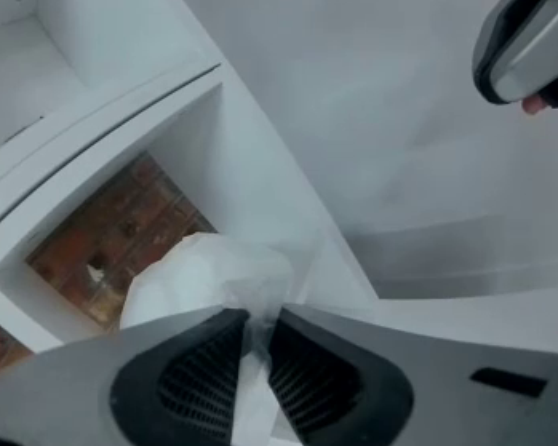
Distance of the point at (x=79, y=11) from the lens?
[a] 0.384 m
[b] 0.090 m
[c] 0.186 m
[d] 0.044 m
c
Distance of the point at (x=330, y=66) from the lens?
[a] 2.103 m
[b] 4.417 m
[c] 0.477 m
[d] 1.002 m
c
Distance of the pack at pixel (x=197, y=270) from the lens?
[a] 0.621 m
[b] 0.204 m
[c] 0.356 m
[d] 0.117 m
d
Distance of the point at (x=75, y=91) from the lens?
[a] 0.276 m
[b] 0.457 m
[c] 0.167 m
a
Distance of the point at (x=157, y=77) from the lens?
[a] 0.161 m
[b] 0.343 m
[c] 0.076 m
a
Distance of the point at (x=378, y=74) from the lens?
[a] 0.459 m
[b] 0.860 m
a
